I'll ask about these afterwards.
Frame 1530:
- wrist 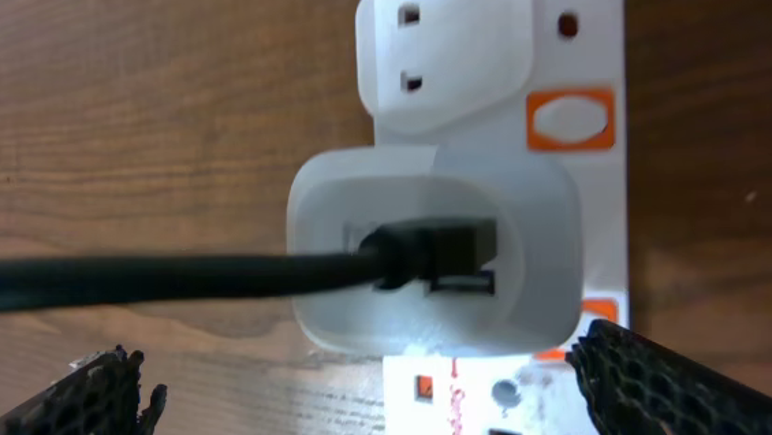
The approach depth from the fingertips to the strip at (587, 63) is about 5cm.
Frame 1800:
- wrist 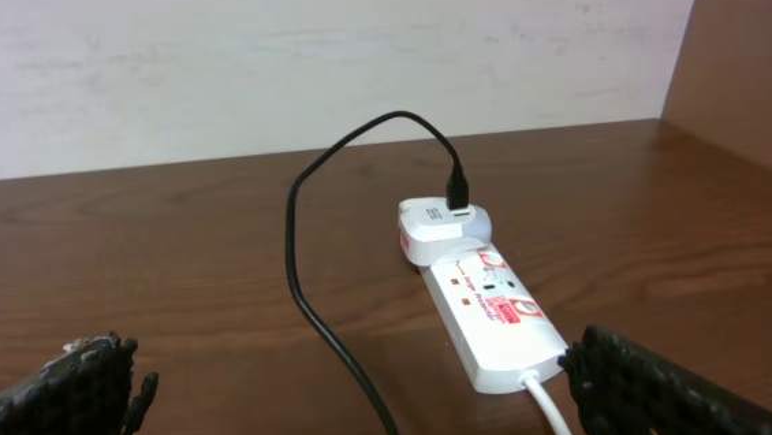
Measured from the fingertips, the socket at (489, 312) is 23cm away.
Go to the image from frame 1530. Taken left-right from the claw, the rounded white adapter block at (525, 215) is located 4cm to the right.
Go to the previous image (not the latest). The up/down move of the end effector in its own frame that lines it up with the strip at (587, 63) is 6cm up.
